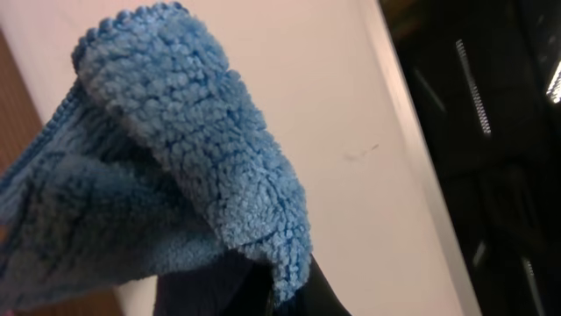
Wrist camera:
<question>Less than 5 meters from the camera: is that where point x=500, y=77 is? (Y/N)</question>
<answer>Y.</answer>
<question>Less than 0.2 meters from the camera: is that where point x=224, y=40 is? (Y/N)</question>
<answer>N.</answer>
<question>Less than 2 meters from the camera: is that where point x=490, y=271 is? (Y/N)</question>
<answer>N.</answer>
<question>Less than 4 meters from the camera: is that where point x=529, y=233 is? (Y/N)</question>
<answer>Y.</answer>
